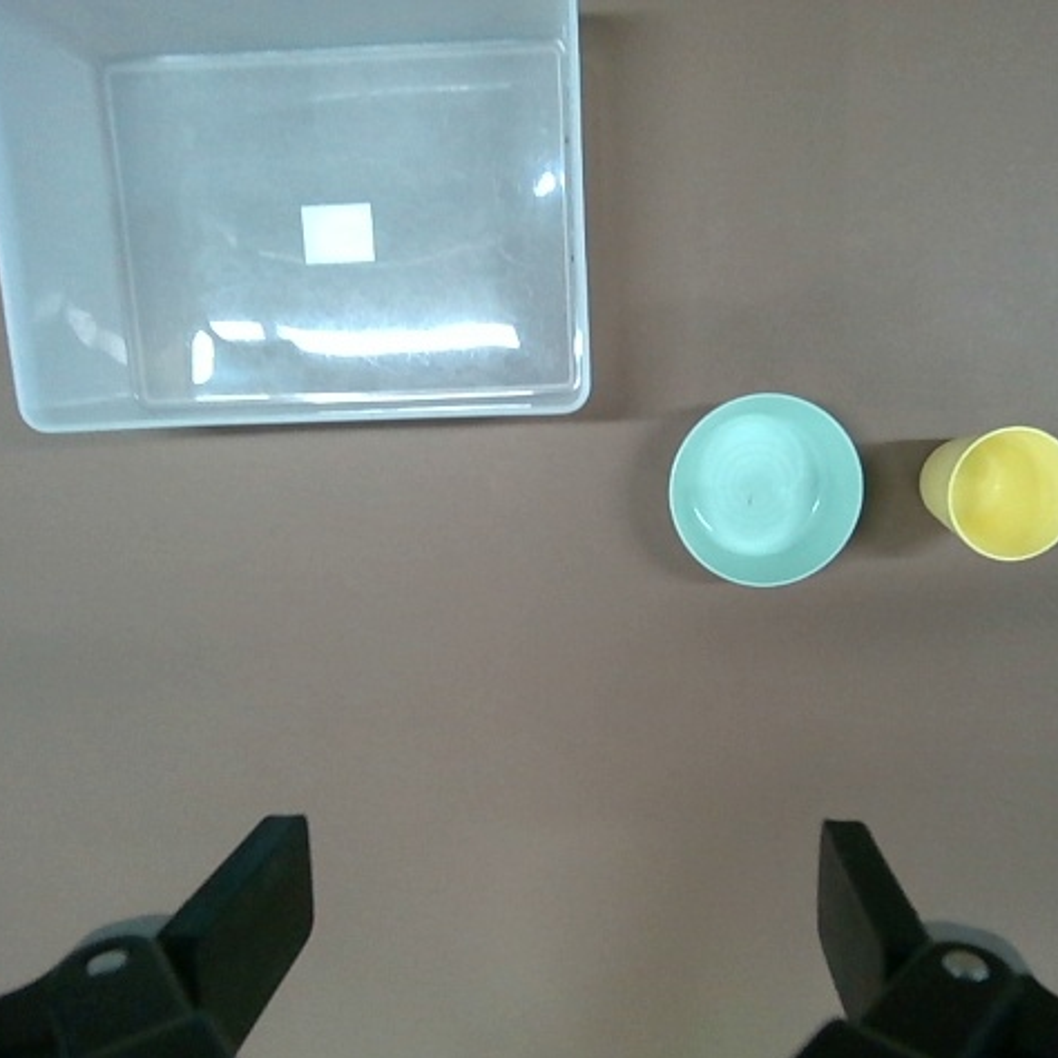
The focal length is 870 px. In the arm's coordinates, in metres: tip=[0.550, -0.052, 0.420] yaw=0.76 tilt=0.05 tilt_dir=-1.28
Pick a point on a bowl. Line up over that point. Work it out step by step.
Bowl: at (768, 489)
Spot straight below the gripper: (617, 555)
Offset right in the image ≈ 0.101 m
Offset up in the image ≈ 0.043 m
Image right, in the arm's axes = (cos(yaw), sin(yaw)) = (cos(0.76), sin(0.76)) = (0.725, 0.689)
Image up, in the arm's axes = (-sin(yaw), cos(yaw)) = (-0.689, 0.725)
Move = offset right × image right + offset up × image up = 0.101 × (0.725, 0.689) + 0.043 × (-0.689, 0.725) = (0.044, 0.101) m
New position = tip + move = (0.550, -0.052) + (0.044, 0.101) = (0.594, 0.049) m
Length of the move = √(0.044² + 0.101²) = 0.110 m
Lined up already (within 0.02 m)? 0.110 ≥ 0.02, so no
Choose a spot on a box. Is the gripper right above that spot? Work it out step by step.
Box: at (576, 268)
Spot straight below the gripper: (617, 555)
Offset right in the image ≈ -0.018 m
Offset up in the image ≈ 0.173 m
Image right, in the arm's axes = (cos(yaw), sin(yaw)) = (cos(0.76), sin(0.76)) = (0.725, 0.689)
Image up, in the arm's axes = (-sin(yaw), cos(yaw)) = (-0.689, 0.725)
Move = offset right × image right + offset up × image up = -0.018 × (0.725, 0.689) + 0.173 × (-0.689, 0.725) = (-0.132, 0.113) m
New position = tip + move = (0.550, -0.052) + (-0.132, 0.113) = (0.418, 0.061) m
Length of the move = √((-0.132)² + 0.113²) = 0.174 m
Lined up (within 0.02 m)? 0.174 ≥ 0.02, so no
